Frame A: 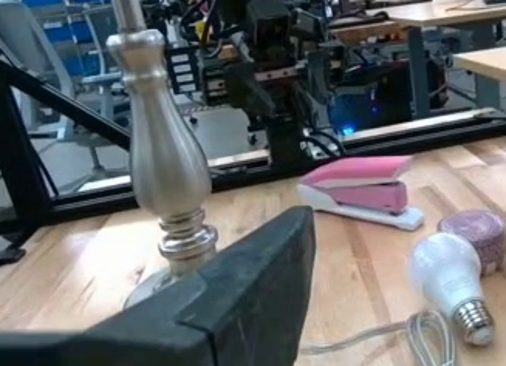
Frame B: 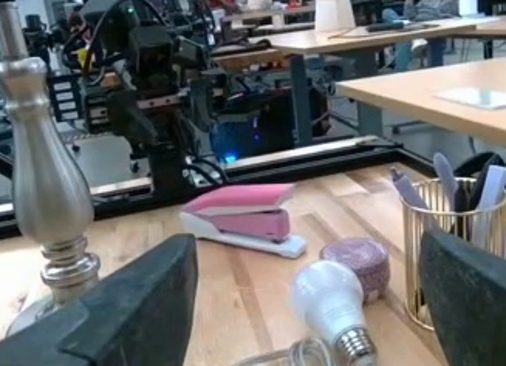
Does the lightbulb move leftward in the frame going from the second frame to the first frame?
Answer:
no
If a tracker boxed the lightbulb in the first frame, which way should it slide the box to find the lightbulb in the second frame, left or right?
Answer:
left
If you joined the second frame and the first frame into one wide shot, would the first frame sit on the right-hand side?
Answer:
no
